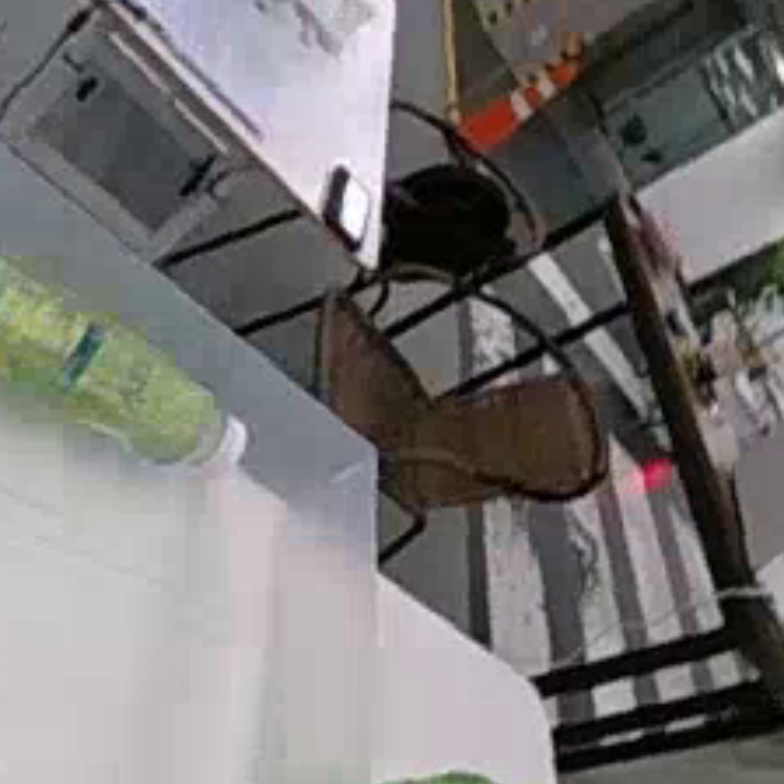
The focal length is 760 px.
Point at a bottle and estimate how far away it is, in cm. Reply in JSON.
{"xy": [5, 323], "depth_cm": 35.5}
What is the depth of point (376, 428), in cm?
148.1
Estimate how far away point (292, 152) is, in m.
1.081
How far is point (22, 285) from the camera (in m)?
0.363
